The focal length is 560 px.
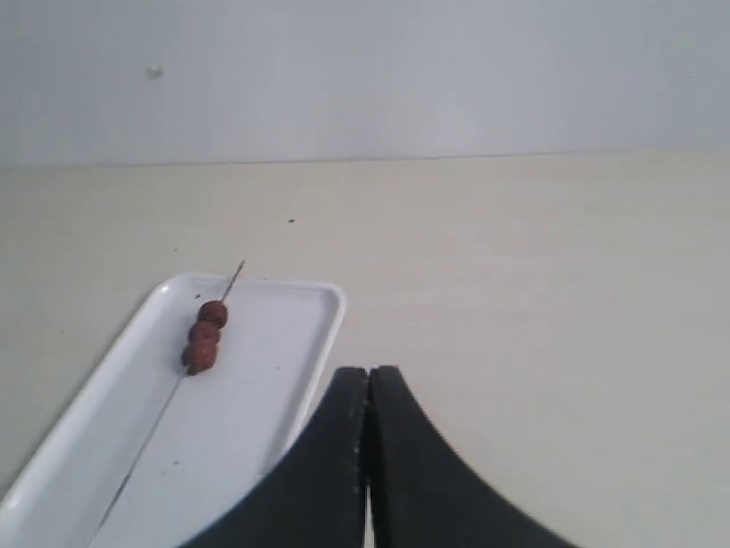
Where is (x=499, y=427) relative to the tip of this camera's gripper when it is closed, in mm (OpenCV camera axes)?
(92, 86, 267)

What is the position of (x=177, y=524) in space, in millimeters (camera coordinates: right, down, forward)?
(-122, 179, 373)

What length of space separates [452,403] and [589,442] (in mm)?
92

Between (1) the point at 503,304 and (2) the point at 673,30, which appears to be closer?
(1) the point at 503,304

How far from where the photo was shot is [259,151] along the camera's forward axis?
699 millimetres

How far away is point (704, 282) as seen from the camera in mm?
453

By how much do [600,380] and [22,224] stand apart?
0.678 metres

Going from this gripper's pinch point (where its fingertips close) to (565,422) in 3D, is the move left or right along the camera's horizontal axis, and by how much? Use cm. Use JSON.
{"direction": "right", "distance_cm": 13.4}

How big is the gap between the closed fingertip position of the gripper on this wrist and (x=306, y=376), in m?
0.338

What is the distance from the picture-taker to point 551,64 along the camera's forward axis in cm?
54.7

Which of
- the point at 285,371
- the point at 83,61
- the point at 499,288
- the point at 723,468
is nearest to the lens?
the point at 723,468

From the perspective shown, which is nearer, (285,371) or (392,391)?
(392,391)

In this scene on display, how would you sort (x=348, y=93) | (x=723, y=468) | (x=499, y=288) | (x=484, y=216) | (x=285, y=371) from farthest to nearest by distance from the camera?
(x=348, y=93) → (x=484, y=216) → (x=499, y=288) → (x=285, y=371) → (x=723, y=468)

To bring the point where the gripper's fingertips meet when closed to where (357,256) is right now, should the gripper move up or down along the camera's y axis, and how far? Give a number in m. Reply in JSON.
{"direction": "up", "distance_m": 0.030}

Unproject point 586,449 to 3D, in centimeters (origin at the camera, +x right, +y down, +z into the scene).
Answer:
(14.4, 12.7, 36.5)

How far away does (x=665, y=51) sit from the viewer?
0.516 m

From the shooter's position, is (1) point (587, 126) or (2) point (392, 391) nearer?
(2) point (392, 391)

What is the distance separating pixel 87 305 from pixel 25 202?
0.271m

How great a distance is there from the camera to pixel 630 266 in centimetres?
48.0

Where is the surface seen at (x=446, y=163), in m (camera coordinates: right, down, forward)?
(0.096, -0.102, 0.648)

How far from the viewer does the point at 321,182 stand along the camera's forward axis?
66.5 cm

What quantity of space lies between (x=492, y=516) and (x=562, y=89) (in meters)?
0.562

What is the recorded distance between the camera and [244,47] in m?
0.603

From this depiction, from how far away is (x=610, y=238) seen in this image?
0.510 m

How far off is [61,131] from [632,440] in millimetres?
742

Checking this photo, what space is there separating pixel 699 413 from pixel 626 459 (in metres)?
0.062

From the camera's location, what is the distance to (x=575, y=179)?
58.3 cm
